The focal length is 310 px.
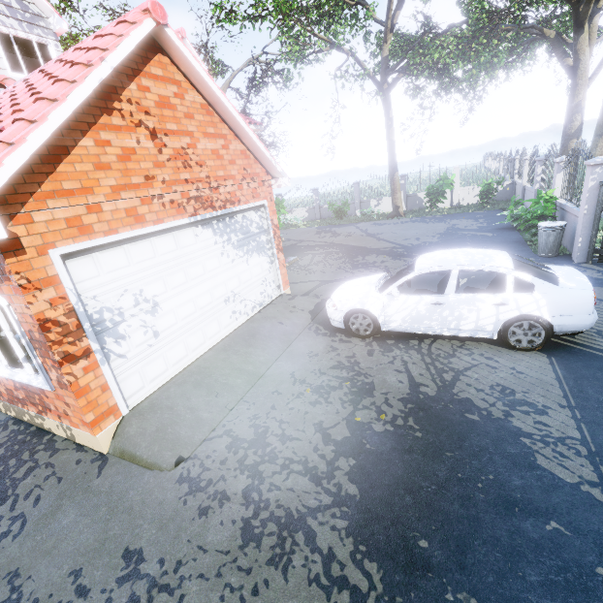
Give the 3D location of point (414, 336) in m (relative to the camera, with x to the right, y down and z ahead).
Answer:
(2.24, 0.70, 6.18)

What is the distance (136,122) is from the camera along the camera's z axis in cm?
475

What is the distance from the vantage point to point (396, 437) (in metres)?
3.95

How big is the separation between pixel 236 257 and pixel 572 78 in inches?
621

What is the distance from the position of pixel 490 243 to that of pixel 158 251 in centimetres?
1133

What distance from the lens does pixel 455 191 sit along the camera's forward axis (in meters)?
20.4

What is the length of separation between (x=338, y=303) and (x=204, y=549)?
449 centimetres

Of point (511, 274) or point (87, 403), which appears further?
point (511, 274)

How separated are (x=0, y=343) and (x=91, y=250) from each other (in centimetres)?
420

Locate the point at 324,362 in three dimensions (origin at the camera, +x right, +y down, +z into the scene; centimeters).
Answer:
(43, 114, 583)

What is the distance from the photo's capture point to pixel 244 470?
3.83 m

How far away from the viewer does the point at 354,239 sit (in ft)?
52.6

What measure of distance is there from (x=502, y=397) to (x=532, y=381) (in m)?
0.63

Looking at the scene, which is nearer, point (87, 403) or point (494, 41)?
point (87, 403)

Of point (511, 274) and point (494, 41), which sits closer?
point (511, 274)

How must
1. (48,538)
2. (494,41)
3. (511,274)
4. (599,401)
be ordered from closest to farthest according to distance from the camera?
(48,538) → (599,401) → (511,274) → (494,41)

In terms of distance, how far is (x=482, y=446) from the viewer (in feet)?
12.0

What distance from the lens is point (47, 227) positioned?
3.75m

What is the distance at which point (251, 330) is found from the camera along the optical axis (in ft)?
22.9

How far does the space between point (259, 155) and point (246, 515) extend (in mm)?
7163

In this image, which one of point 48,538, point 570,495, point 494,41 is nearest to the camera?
point 570,495

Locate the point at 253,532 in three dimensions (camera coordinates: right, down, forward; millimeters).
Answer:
(-486, 2336, 3116)

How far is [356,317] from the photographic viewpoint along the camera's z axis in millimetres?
6384
